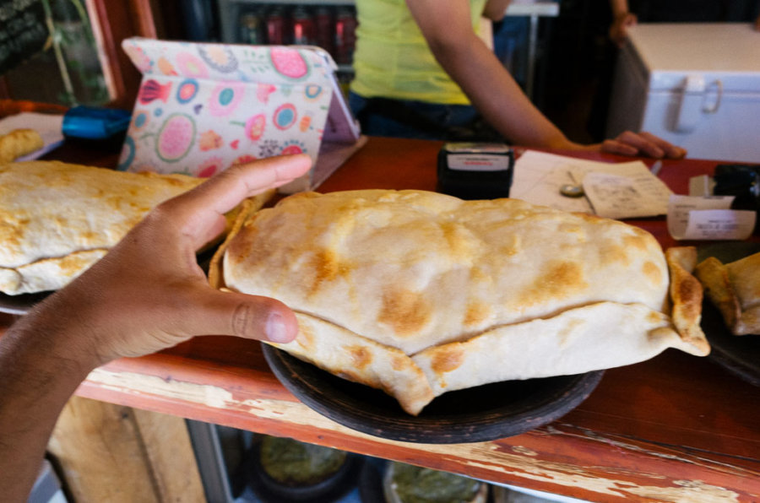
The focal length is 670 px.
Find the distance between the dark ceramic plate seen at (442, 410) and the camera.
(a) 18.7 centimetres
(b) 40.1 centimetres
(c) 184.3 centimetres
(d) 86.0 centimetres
b
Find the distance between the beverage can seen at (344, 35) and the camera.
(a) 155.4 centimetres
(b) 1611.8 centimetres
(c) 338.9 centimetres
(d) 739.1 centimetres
a
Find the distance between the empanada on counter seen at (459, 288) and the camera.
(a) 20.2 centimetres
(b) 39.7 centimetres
b
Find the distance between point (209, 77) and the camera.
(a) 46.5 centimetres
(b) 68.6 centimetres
b
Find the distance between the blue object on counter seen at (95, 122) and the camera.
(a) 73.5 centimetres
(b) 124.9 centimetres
a
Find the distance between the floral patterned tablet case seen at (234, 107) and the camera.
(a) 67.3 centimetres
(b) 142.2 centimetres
a
